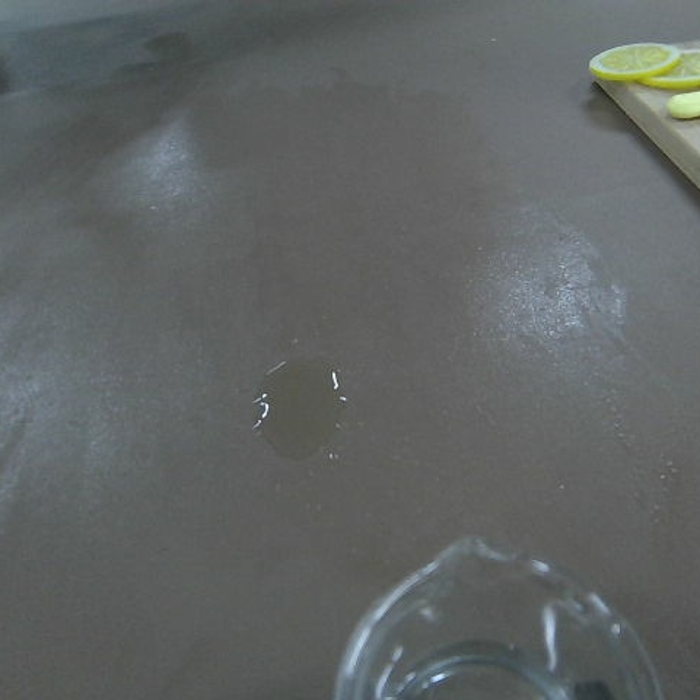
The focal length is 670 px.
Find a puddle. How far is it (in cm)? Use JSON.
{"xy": [301, 400], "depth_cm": 27.6}
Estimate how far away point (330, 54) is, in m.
0.579
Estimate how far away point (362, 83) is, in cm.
52.2
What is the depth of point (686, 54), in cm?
44.7
